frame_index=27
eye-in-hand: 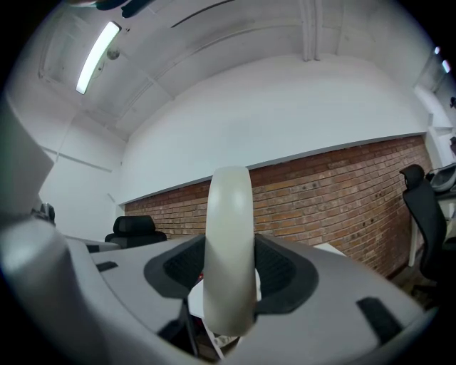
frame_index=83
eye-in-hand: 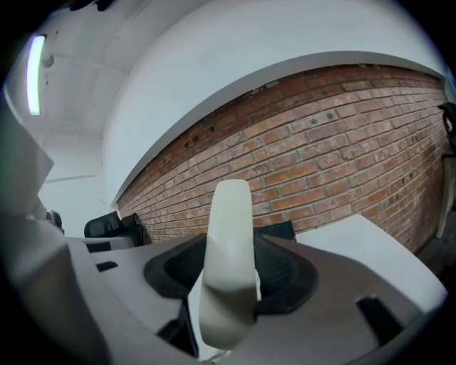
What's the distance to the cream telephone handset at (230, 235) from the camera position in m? 0.094 m.
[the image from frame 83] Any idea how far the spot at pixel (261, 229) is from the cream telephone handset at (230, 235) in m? 0.438 m.
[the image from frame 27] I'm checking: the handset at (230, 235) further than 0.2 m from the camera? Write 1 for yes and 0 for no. 0
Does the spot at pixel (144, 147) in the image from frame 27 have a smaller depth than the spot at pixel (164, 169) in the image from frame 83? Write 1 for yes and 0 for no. 0
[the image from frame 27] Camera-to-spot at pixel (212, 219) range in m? 0.098 m.
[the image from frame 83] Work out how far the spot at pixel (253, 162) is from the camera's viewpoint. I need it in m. 0.475 m.
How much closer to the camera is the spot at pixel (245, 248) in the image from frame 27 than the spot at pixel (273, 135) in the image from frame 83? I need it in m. 0.341 m.
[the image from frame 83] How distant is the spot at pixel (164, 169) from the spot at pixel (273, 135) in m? 0.741 m.
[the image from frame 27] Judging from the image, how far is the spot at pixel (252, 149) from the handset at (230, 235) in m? 0.786 m.
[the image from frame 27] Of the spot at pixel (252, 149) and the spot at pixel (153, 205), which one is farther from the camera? The spot at pixel (153, 205).
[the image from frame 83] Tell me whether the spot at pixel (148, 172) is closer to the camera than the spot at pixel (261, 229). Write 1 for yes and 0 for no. 0
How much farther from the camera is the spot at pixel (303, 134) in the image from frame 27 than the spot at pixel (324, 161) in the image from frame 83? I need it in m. 0.319 m.
